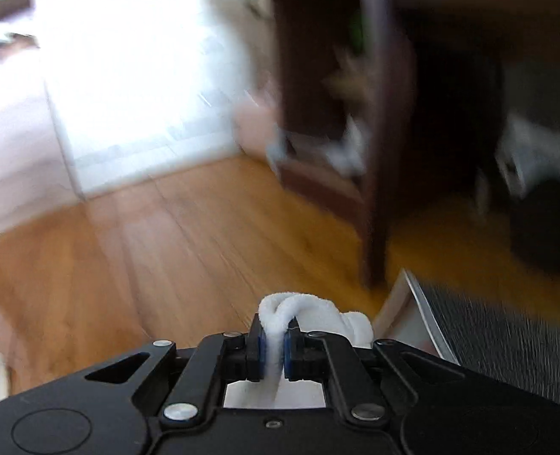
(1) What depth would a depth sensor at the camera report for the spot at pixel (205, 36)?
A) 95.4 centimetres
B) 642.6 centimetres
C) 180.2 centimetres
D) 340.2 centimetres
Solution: A) 95.4 centimetres
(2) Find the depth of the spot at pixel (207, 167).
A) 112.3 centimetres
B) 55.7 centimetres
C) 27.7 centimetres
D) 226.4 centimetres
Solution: A) 112.3 centimetres
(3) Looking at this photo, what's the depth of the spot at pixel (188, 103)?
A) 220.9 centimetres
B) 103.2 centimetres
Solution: B) 103.2 centimetres
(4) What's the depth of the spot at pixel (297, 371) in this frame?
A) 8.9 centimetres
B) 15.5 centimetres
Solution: A) 8.9 centimetres
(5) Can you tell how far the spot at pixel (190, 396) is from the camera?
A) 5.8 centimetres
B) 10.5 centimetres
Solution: A) 5.8 centimetres
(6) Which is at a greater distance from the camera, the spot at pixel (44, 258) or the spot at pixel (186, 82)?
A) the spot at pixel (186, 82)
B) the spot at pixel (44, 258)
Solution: A) the spot at pixel (186, 82)
